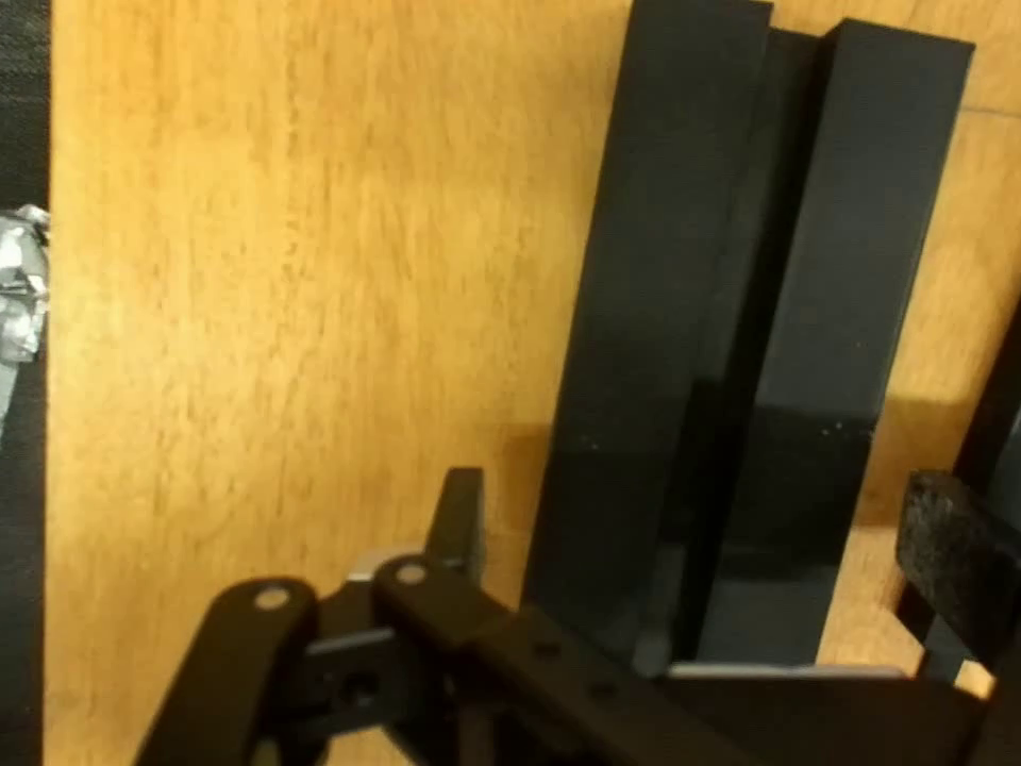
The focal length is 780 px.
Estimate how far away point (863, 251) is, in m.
0.15
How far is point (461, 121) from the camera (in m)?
0.16
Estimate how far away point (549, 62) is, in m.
0.16
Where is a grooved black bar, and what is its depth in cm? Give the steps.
Pixel: (688, 81)
Edge pixels: (576, 309), (701, 332)
Size in pixels = sqrt((701 - 576)^2 + (332 - 309)^2) = 127 px
Physical size: about 2.5 cm
Distance = focal length * physical size / size in pixels = 780 * 2.5 / 127 = 15.4 cm
